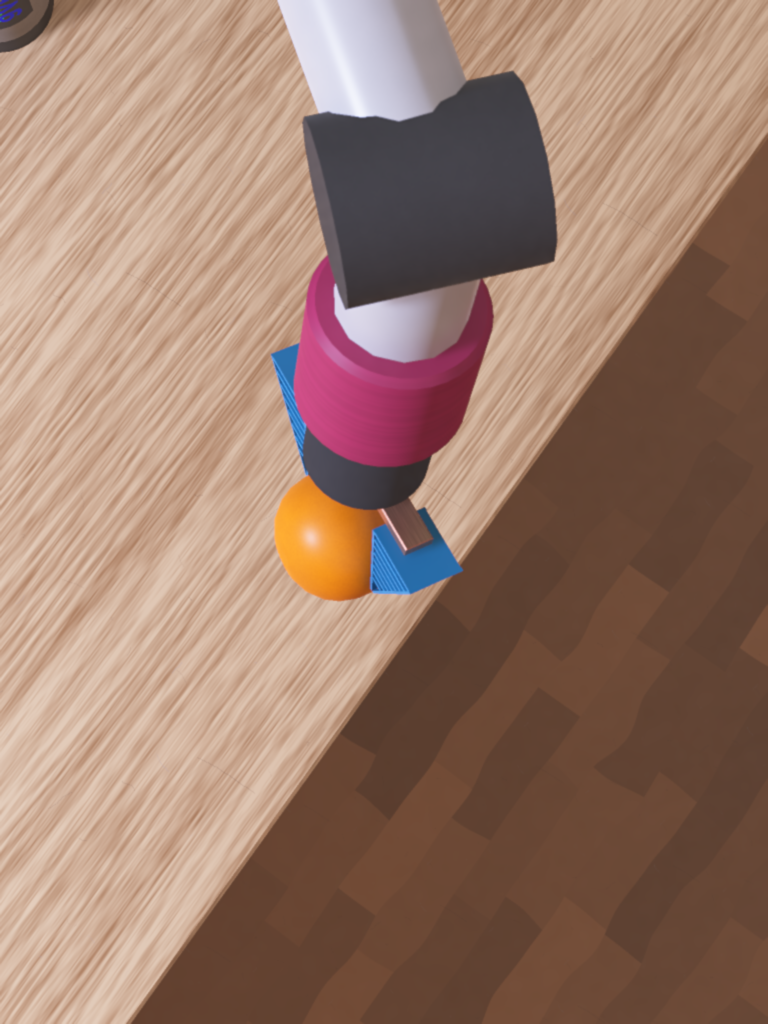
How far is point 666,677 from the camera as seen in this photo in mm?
1890

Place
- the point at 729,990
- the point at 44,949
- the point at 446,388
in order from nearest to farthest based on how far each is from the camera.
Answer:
the point at 446,388 → the point at 44,949 → the point at 729,990

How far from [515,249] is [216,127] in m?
0.47

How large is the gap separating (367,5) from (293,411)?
0.868ft

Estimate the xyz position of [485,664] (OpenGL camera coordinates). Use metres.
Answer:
(0.107, -0.162, -1.885)

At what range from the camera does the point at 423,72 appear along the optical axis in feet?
1.94

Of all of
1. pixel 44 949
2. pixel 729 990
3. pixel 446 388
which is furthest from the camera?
pixel 729 990

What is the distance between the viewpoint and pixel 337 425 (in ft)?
2.29

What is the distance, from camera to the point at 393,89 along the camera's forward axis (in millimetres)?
588

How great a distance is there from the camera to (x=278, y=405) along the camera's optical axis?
3.286 ft

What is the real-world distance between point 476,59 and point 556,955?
109.7 centimetres

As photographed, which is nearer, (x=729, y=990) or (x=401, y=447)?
(x=401, y=447)

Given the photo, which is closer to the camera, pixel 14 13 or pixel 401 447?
pixel 401 447

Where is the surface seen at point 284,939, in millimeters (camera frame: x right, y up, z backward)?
(-103, -442, -1840)

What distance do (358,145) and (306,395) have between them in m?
0.14

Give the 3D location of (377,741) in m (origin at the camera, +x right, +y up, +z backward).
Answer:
(-0.007, -0.241, -1.870)

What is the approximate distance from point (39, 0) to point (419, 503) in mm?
352

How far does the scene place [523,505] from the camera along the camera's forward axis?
1909 millimetres

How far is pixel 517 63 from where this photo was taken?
1.03 m

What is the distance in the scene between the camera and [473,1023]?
1.84 m

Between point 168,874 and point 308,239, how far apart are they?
36.3 cm

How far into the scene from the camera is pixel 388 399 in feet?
2.20

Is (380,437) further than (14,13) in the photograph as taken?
No
